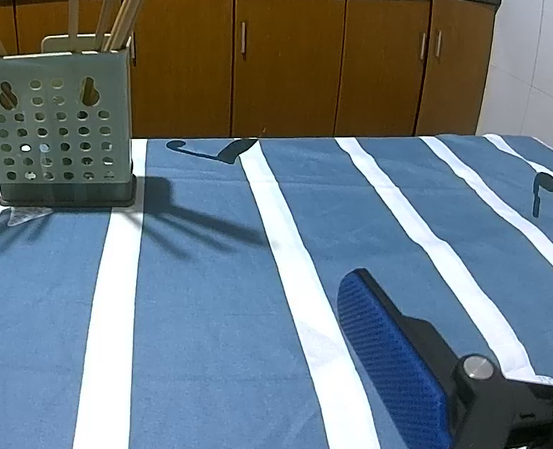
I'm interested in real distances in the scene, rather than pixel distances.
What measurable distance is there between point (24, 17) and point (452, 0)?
64.08 inches

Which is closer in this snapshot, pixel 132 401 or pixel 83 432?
pixel 83 432

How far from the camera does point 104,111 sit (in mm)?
325

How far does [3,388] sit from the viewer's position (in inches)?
8.05

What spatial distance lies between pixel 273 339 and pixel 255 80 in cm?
137.9

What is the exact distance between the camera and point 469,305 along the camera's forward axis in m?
0.314

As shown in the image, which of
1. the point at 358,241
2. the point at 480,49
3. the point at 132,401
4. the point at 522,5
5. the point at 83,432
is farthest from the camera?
the point at 480,49

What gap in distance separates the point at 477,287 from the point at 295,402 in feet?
0.605

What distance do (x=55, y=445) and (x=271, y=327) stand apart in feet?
0.489

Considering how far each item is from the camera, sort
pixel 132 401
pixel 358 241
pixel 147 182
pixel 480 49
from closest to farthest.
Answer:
pixel 132 401
pixel 358 241
pixel 147 182
pixel 480 49

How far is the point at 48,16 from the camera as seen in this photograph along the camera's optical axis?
1193mm

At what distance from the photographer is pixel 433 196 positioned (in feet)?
1.493

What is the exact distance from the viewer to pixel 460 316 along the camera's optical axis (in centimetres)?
30.5

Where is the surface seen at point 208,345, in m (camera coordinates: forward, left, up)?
(0.264, 0.039, -0.075)

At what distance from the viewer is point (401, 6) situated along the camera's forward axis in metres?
1.495

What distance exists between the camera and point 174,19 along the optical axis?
52.04 inches

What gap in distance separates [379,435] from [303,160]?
331mm

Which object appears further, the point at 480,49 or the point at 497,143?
the point at 480,49

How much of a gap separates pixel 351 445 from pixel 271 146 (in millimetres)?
369

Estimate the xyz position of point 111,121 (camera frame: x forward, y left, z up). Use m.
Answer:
(0.330, 0.132, 0.082)

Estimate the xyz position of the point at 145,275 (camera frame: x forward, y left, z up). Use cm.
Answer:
(30.7, 9.3, -3.8)

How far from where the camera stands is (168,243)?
0.342m
